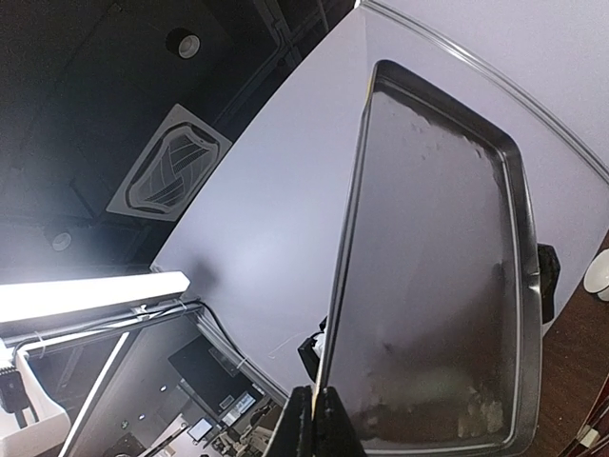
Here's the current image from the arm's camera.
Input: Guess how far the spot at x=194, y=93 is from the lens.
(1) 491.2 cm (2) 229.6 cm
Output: (2) 229.6 cm
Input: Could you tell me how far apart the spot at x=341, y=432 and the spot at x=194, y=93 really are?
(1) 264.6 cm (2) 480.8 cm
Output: (1) 264.6 cm
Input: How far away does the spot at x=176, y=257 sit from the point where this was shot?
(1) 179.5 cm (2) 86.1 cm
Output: (2) 86.1 cm
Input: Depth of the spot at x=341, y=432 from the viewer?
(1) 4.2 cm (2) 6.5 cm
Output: (2) 6.5 cm
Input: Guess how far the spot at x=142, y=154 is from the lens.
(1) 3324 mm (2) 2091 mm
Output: (2) 2091 mm
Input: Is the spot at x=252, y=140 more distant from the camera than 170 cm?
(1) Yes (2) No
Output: (2) No
